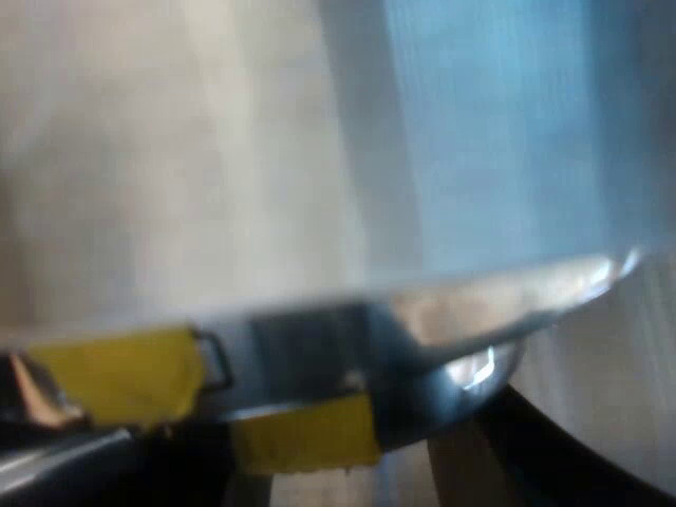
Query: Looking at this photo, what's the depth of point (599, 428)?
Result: Approximately 356 mm.
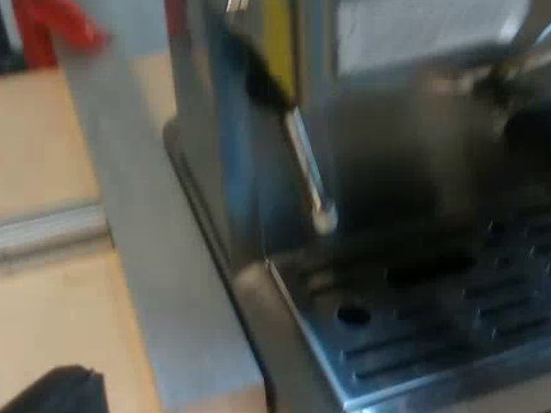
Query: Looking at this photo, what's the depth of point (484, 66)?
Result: Approximately 270 mm.
